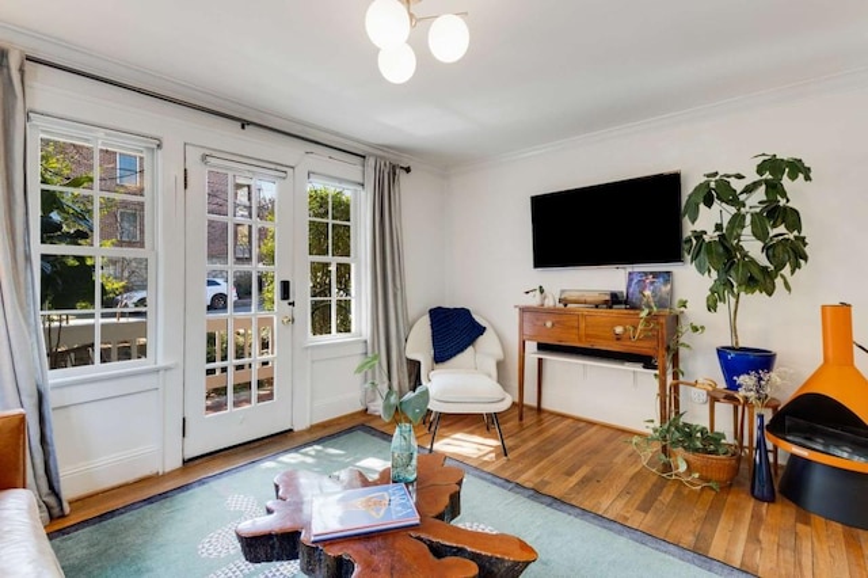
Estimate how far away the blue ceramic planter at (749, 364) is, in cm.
238.1
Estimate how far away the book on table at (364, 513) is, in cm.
129.5
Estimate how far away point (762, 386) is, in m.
2.250
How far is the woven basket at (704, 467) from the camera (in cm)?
230.5
